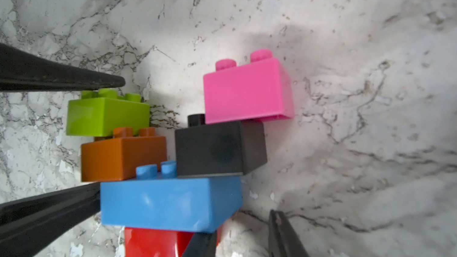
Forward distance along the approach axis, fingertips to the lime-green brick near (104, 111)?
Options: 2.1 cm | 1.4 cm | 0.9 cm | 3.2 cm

3.2 cm

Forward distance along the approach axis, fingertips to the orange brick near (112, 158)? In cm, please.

1.6 cm

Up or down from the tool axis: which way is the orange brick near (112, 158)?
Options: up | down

up

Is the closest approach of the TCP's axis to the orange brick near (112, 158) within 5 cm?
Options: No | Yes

No

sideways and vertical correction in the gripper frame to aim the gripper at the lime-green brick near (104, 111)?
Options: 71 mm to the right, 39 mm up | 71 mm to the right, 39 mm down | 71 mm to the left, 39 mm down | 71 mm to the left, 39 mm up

71 mm to the left, 39 mm up

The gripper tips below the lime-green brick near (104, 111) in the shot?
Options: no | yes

yes

